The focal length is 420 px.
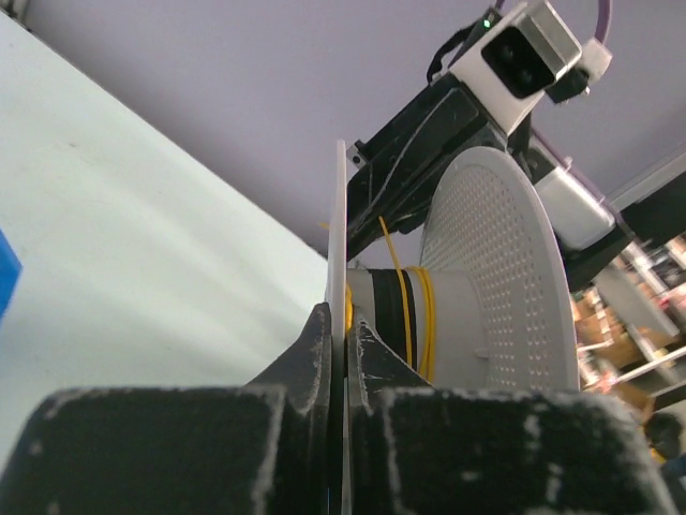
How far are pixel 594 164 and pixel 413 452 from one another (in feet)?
3.037

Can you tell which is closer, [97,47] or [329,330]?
[329,330]

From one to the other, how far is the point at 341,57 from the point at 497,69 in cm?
53.8

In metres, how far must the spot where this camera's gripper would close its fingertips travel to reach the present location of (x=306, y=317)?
0.568

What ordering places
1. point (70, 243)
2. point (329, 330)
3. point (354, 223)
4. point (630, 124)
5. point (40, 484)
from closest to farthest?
point (40, 484)
point (329, 330)
point (354, 223)
point (70, 243)
point (630, 124)

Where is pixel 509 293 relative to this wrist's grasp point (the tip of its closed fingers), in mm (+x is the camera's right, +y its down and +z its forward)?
(60, -6, -1)

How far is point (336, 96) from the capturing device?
761mm

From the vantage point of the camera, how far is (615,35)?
26.56 inches

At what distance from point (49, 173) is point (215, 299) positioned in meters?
0.265

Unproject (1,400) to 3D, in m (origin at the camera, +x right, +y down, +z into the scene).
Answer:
(-0.298, 0.121, 0.358)

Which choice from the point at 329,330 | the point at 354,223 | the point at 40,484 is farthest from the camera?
the point at 354,223

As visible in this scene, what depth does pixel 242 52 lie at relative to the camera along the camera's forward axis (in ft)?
2.389

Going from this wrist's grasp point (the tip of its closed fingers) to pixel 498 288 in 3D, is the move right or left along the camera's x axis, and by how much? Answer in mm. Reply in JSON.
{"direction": "right", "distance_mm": 59}

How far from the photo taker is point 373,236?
258 millimetres

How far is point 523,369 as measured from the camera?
0.136 m

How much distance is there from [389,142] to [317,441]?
256mm

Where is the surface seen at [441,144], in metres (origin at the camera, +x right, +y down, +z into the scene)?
(0.059, -0.072, 0.260)

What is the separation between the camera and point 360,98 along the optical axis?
76.1 cm

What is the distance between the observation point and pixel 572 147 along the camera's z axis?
0.784 metres

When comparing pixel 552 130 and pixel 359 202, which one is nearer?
pixel 359 202

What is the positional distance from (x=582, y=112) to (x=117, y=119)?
0.806m

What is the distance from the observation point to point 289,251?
79.4 cm

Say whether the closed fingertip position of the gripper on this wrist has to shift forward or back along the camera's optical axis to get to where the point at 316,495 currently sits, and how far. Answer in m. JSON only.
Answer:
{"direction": "back", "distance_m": 0.085}

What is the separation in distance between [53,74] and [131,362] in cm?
49.6

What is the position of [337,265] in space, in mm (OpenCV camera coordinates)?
(-3, 1, 124)

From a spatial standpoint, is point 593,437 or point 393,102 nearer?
point 593,437

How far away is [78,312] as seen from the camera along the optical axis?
0.449 metres
